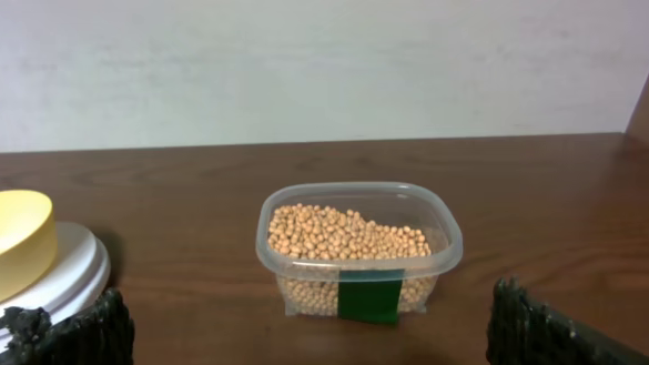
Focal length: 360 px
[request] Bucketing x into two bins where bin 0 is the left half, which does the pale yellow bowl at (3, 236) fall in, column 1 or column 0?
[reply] column 0
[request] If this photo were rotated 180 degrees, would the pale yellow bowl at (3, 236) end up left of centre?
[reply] no
